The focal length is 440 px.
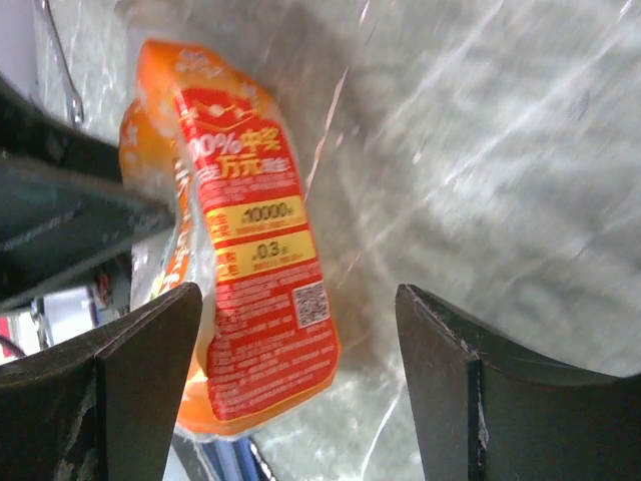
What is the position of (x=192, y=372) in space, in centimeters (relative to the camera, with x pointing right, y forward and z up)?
(-4.2, 14.2, -4.3)

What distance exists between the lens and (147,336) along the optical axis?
0.343 feet

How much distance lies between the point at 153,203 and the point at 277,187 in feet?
0.221

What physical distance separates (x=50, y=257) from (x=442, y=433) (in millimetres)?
173

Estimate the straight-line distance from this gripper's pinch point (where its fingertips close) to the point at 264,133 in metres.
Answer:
0.058

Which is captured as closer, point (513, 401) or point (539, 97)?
point (513, 401)

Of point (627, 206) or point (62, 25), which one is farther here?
point (62, 25)

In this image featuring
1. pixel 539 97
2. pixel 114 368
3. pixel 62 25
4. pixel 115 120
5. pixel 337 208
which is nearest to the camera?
pixel 114 368

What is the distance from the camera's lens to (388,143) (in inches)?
5.93

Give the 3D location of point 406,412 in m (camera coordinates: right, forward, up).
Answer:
(0.033, 0.166, -0.065)

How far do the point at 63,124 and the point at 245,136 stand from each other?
134 millimetres

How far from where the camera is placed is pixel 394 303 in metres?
0.161

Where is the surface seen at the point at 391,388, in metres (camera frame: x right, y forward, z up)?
(0.027, 0.170, -0.057)

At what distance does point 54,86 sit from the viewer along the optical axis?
1.555ft

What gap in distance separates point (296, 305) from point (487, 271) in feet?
0.206

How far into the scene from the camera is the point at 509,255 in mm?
125

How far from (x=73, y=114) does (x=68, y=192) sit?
307mm

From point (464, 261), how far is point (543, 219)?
27mm

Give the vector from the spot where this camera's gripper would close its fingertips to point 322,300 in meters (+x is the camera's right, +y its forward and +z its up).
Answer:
(0.008, 0.007, -0.003)

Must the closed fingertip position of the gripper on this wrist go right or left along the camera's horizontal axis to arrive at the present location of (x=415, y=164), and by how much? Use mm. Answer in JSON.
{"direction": "right", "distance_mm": 39}

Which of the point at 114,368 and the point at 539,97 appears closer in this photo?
the point at 114,368

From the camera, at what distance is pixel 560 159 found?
111 millimetres

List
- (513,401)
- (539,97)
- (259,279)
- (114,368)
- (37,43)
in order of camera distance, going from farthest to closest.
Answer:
(37,43) > (259,279) > (539,97) > (114,368) > (513,401)

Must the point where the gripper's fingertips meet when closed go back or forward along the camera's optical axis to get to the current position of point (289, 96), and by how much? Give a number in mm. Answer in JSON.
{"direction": "forward", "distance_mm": 35}

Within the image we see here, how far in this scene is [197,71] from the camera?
158mm

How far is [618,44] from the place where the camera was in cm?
9.8

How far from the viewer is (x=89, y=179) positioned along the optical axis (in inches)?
7.38
